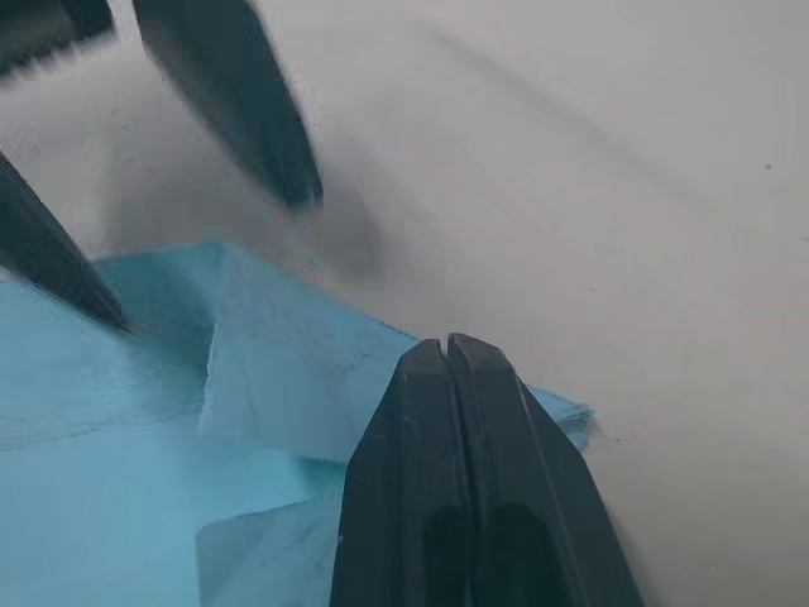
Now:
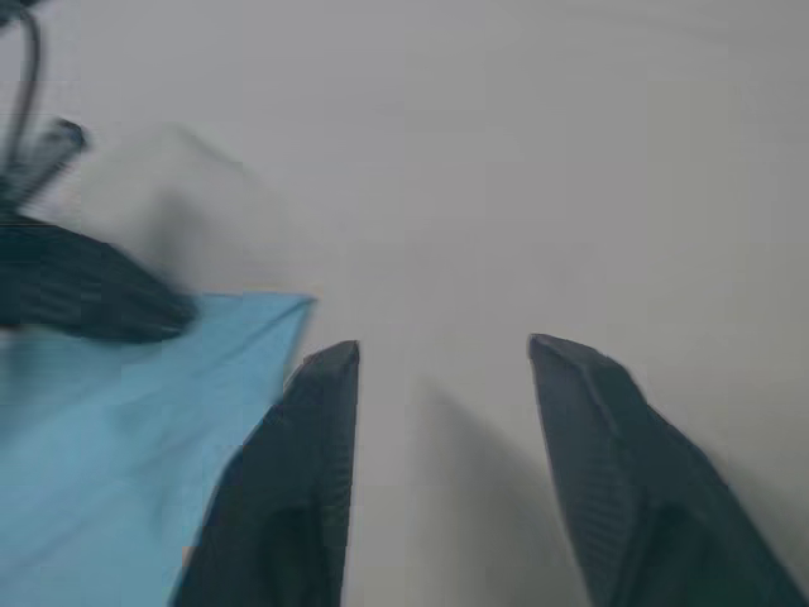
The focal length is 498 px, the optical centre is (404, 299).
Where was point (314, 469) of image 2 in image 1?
on the gripper
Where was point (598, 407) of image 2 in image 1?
on the gripper
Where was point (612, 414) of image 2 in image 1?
on the gripper
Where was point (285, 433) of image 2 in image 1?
on the gripper
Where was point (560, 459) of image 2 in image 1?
on the gripper
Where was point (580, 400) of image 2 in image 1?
on the gripper
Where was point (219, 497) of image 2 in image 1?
on the gripper
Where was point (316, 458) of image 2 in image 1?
on the gripper
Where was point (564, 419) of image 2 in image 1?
on the gripper
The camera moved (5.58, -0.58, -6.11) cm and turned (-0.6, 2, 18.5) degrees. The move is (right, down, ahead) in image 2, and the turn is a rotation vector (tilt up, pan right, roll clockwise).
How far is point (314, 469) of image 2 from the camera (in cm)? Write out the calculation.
Match in image 1: it moves with the camera, so can't triangulate
Depth by eye ≈ 6.0 cm
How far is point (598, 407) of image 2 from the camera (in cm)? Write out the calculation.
Match in image 1: it moves with the camera, so can't triangulate
Depth by eye ≈ 6.8 cm
